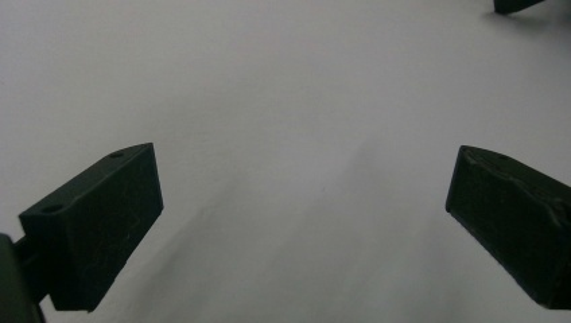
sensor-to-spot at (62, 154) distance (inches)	5.2
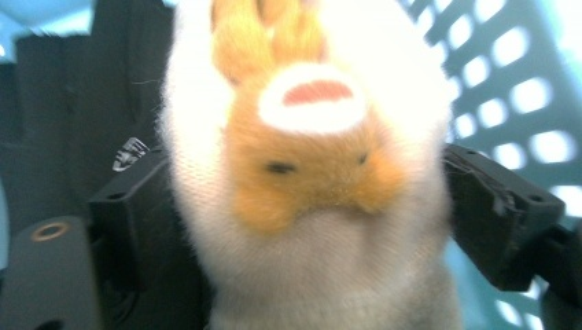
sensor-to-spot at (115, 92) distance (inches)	5.0
